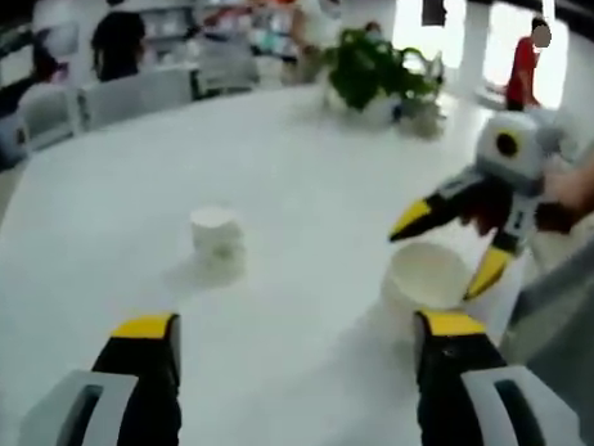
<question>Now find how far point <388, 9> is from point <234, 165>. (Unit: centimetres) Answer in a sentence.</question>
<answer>The direct distance between point <234, 165> and point <388, 9> works out to 583.6 cm.</answer>
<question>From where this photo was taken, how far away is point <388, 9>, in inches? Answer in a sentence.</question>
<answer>The depth of point <388, 9> is 161.1 in.</answer>
